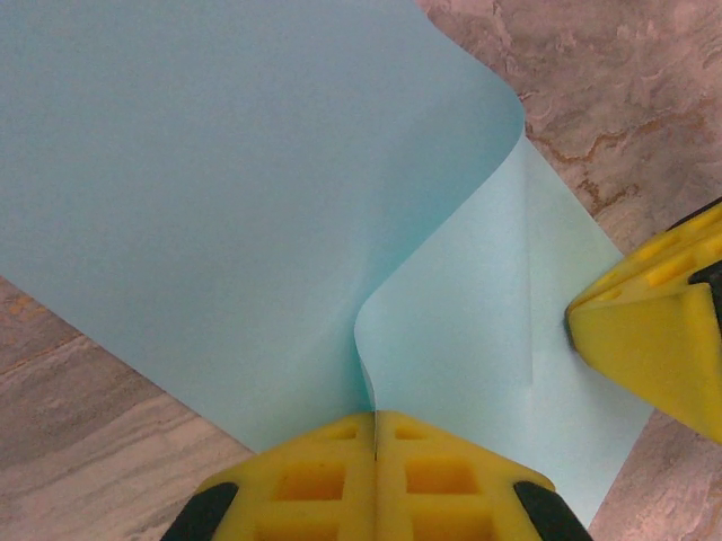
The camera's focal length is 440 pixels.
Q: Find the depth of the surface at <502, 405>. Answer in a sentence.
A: It's about 0.110 metres away.
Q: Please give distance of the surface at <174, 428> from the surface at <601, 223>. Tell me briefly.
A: About 0.119 metres apart.
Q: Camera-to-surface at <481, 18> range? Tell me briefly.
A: About 0.109 metres.
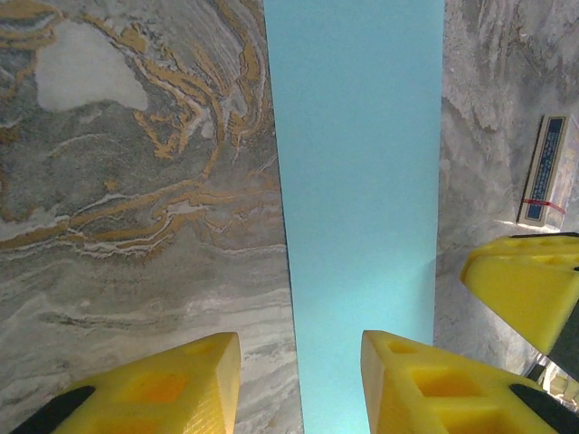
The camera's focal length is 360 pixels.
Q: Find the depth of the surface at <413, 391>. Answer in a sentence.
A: It's about 0.062 metres away.
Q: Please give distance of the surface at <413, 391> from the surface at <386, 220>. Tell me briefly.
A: About 0.103 metres apart.
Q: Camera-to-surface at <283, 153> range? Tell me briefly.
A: About 0.114 metres.
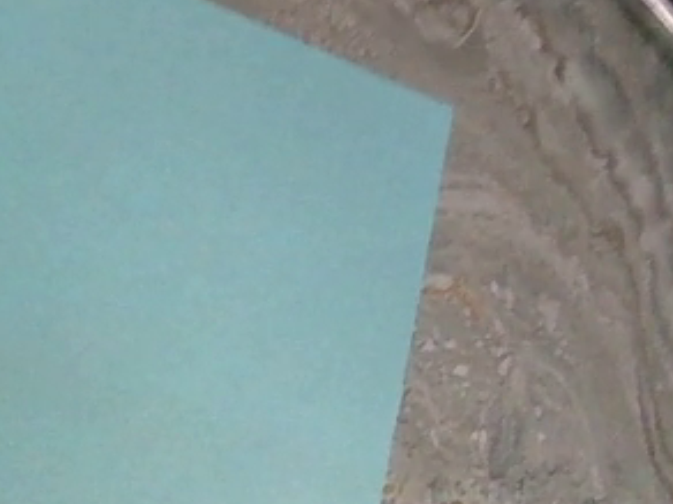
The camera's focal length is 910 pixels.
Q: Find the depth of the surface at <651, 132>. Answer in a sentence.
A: It's about 0.277 metres away.
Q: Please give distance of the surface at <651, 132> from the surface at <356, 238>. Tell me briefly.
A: About 0.116 metres apart.
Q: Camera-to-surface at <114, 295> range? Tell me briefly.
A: About 0.170 metres.
